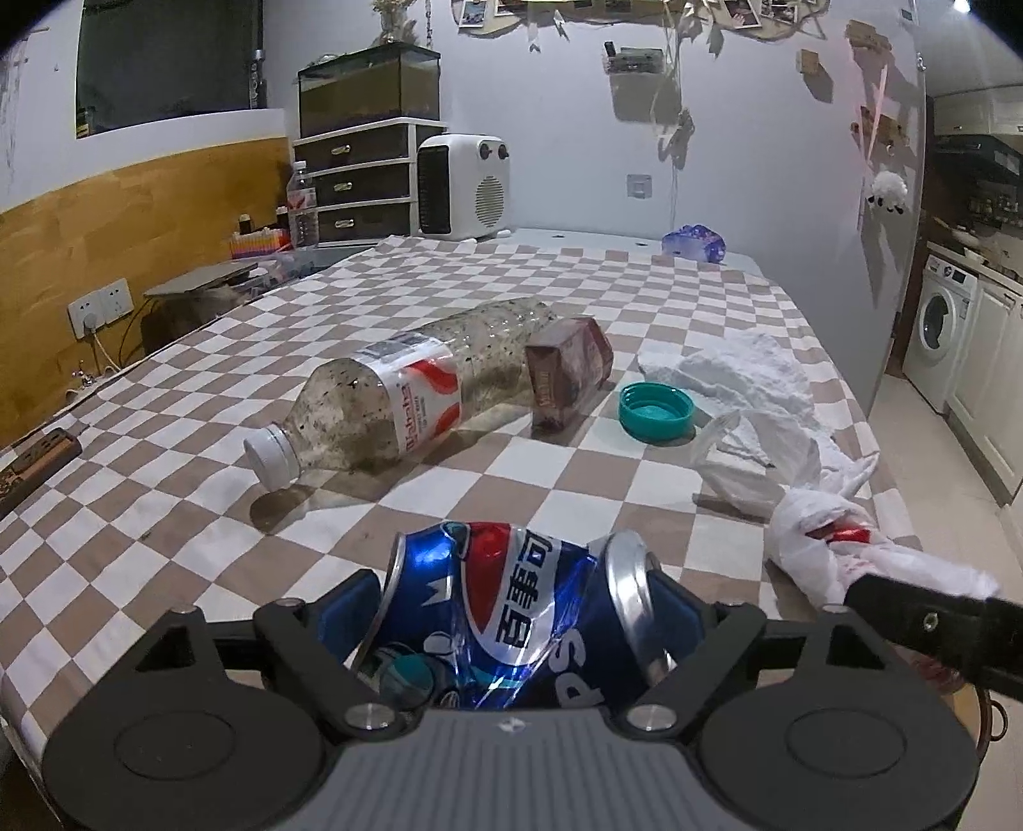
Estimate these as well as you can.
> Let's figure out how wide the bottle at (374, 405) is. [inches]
The physical width of the bottle at (374, 405) comes out to 2.6 in.
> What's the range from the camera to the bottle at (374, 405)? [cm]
Looking through the camera, the bottle at (374, 405) is about 23.8 cm away.
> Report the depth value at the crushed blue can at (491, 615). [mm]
The distance between the lens and the crushed blue can at (491, 615) is 123 mm.
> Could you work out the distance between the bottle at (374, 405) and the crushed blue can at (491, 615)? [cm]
The straight-line distance between the bottle at (374, 405) and the crushed blue can at (491, 615) is 15.0 cm.
